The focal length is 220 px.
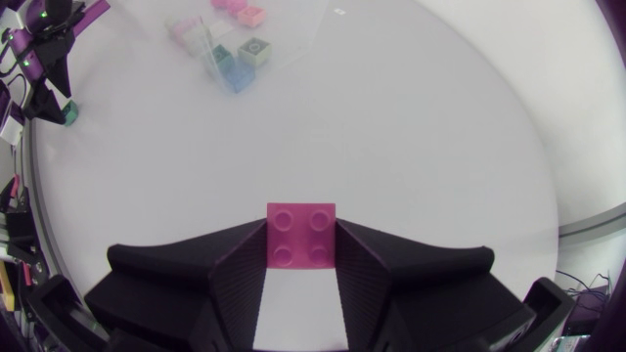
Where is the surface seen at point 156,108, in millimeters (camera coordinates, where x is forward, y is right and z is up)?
(232, -189, 73)

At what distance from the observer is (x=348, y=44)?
0.30 meters

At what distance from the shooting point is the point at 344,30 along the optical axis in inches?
12.28

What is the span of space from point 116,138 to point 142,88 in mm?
80

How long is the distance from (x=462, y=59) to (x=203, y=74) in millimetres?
489

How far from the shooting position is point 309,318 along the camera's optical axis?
17.9 cm

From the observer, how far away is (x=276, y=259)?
0.10m

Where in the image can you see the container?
[210, 57]

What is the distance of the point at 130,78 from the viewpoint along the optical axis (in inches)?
9.58

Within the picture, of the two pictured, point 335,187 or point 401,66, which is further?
point 401,66

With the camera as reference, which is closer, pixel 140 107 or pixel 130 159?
pixel 130 159

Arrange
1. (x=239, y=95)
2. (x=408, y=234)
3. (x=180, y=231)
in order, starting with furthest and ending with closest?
(x=239, y=95)
(x=408, y=234)
(x=180, y=231)

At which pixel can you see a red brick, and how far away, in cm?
(301,242), 9.9 cm

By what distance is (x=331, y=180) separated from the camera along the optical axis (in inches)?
8.91

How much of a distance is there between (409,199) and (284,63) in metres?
0.23

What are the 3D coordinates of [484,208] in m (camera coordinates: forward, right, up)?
(0.237, 0.258, -0.063)

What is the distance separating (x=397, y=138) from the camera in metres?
0.25

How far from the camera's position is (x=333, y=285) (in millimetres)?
192

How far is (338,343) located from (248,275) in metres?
0.19
